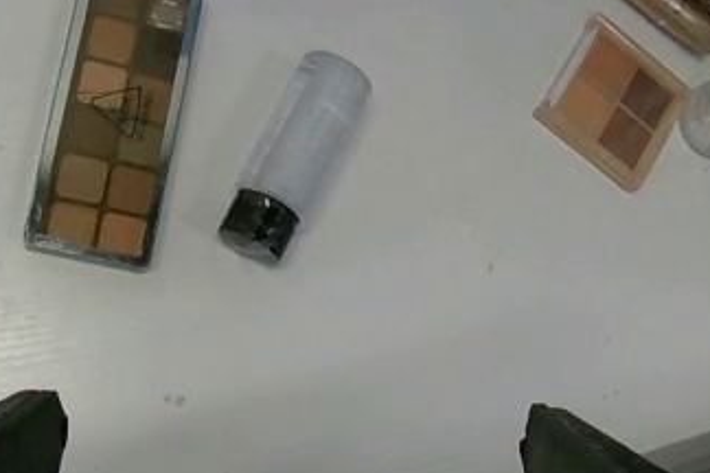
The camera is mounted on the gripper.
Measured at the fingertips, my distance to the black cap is 212 mm.
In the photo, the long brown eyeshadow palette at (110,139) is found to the left of the gripper.
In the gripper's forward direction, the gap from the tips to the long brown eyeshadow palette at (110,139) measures 207 mm.
